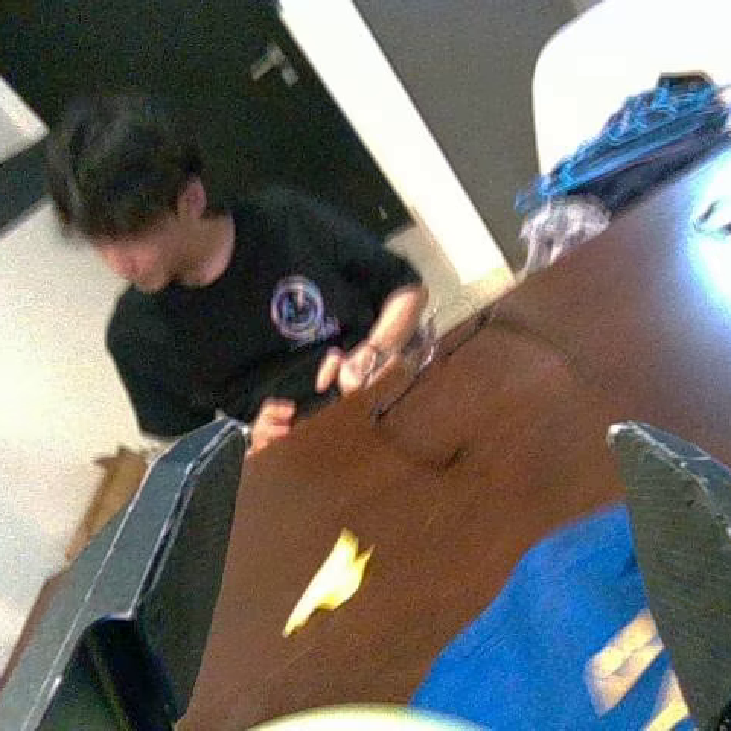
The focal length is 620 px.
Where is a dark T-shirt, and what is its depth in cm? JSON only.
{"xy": [238, 341], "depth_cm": 89.9}
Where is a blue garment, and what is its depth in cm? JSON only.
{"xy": [509, 673], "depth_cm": 27.5}
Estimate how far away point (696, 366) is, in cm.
34.4
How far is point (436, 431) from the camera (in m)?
0.439
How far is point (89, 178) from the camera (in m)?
0.694
